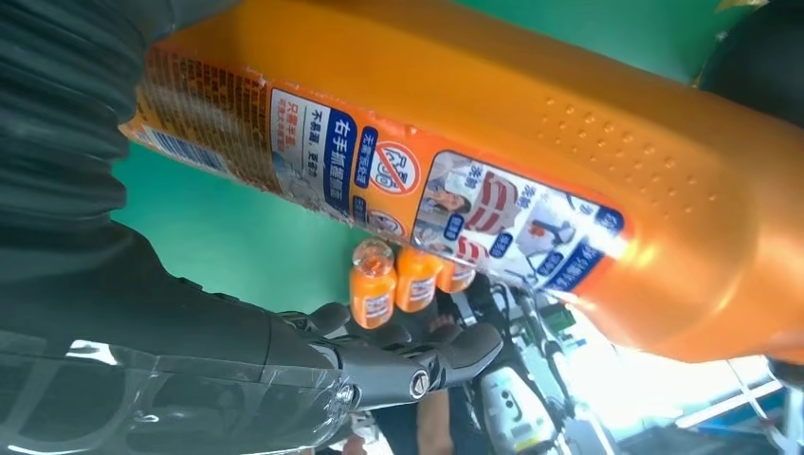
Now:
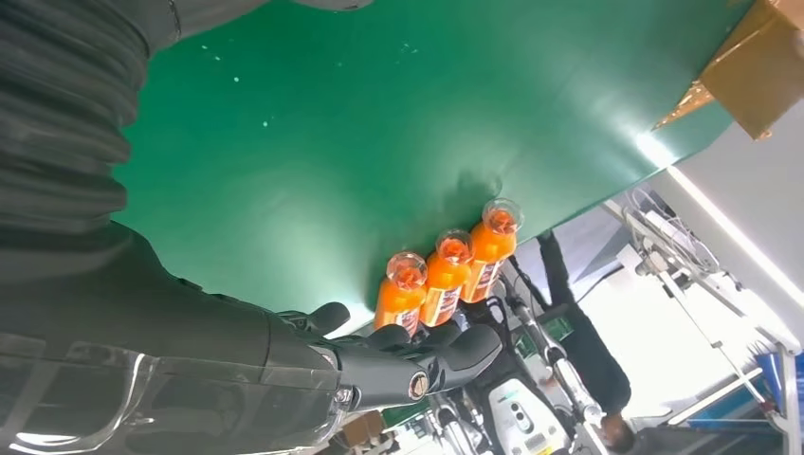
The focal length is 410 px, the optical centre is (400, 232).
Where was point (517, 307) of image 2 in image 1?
[520, 297]
